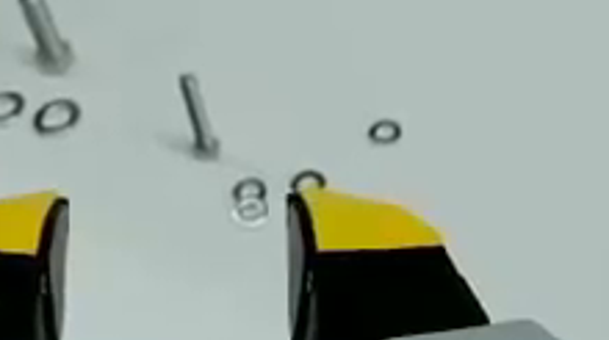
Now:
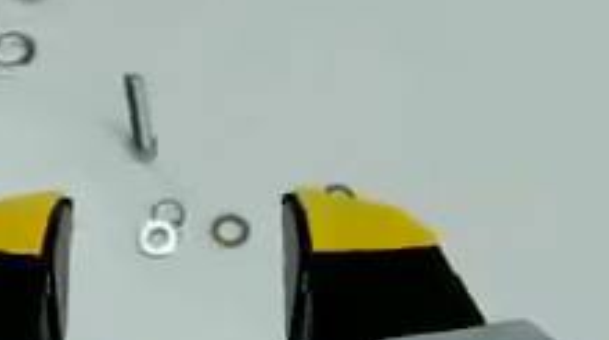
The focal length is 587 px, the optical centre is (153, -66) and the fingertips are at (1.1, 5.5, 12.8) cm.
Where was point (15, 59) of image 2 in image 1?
[62, 122]
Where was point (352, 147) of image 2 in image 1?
[393, 99]
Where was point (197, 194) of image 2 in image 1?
[272, 171]
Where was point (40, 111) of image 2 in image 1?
[99, 157]
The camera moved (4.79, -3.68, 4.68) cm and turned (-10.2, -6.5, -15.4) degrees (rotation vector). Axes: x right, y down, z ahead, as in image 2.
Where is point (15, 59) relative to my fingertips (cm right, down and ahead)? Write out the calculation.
In image 1: (62, 122)
Lens distortion: small
Without the rotation = (62, 122) rotated by (10.2, 6.5, 15.4) degrees = (100, -9)
Disparity in x = 100 - 15 = 85 px
Pixels from centre = 100 - 153 = -53 px
Depth = (focal length × move right - pixels from centre × move ahead) / disparity = (587 × 4.79 - (-53) × 4.68) / 85 = (2811.73 - (-248.04)) / 85 = 3059.77 / 85 = 36.0 cm
Right of the camera ≈ -8.8 cm
Down from the camera ≈ 8.0 cm
Offset = (right, down, depth) - fingertips = (-8.8, 8.0, 36.0) - (1.1, 5.5, 12.8) = (-9.9, 2.5, 23.2) cm
Between the fingers? no
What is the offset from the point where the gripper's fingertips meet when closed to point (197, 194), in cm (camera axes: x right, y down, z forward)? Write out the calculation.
In image 1: (272, 171)
Lens distortion: large, but it has little effect on this depth
Without the rotation = (272, 171) rotated by (10.2, 6.5, 15.4) degrees = (281, 92)
Disparity in y = 92 - 194 = -102 px
Pixels from centre = 92 - (-66) = 158 px
Depth = (focal length × move down - pixels from centre × move ahead) / disparity = (587 × (-3.68) - 158 × 4.68) / (-102) = (-2160.16 - 739.44) / (-102) = -2899.6 / (-102) = 28.4 cm
Right of the camera ≈ 2.3 cm
Down from the camera ≈ 13.6 cm
Offset = (right, down, depth) - fingertips = (2.3, 13.6, 28.4) - (1.1, 5.5, 12.8) = (1.2, 8.1, 15.6) cm
Between the fingers? no
